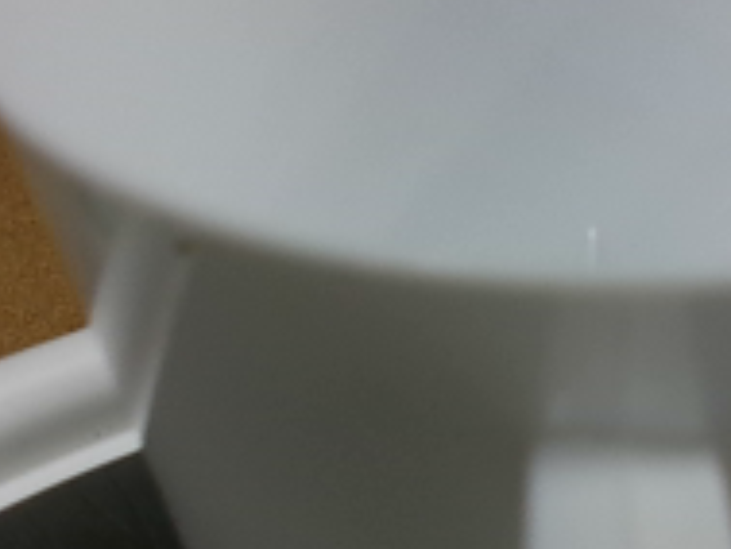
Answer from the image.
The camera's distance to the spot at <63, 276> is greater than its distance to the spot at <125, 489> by thirty-five centimetres.
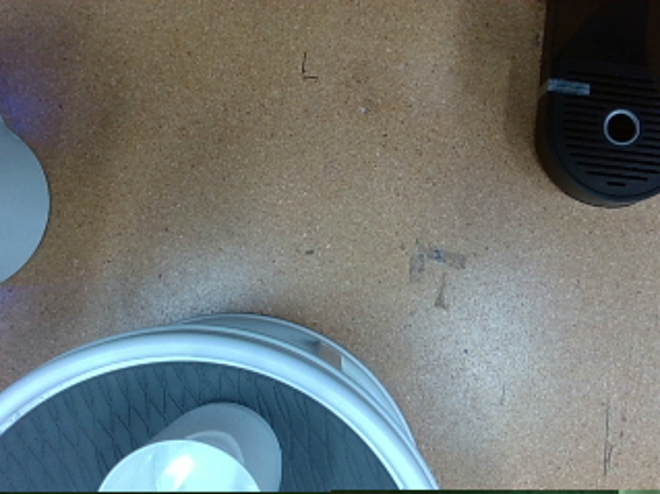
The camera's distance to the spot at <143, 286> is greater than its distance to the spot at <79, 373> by eighteen centimetres.
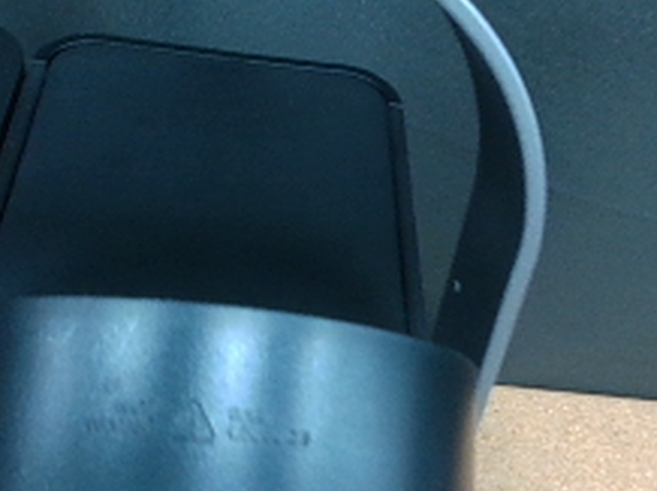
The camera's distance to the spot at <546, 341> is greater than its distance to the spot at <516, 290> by forty-one centimetres.
